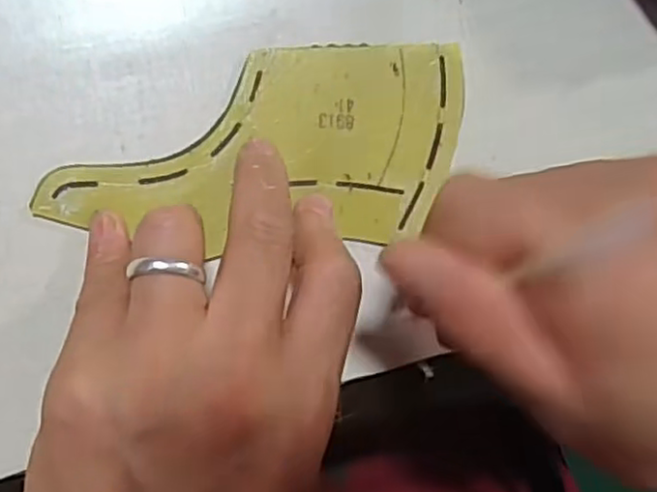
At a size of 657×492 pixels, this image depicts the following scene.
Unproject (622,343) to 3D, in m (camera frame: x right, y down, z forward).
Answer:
(0.064, 0.021, 0.159)

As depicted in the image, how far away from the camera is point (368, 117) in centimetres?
24.6

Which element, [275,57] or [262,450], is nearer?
[262,450]

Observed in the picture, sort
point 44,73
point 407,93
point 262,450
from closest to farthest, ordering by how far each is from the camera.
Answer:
point 262,450 < point 44,73 < point 407,93

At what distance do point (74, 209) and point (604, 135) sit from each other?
199 millimetres

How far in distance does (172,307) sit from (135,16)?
0.370 feet

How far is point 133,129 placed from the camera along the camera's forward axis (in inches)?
9.13

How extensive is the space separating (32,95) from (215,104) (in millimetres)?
63

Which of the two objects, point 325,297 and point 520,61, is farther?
point 520,61

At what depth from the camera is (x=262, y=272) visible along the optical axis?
191 millimetres

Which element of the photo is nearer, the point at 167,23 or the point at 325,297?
the point at 325,297

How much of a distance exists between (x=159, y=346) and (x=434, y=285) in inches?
2.81

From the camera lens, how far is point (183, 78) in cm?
23.4

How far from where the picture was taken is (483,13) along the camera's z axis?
0.256m

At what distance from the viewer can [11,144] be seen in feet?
0.734

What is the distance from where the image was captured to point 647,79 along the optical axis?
0.273 meters

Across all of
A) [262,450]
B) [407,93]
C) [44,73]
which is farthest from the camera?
[407,93]

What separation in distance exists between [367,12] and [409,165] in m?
0.058

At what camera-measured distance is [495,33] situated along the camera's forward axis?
0.258m

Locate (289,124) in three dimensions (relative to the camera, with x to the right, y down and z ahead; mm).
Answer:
(-14, -43, 241)

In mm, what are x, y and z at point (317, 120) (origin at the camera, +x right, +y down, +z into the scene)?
(-4, -45, 243)

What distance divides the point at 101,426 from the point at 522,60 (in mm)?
197

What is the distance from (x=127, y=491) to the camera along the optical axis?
172 mm
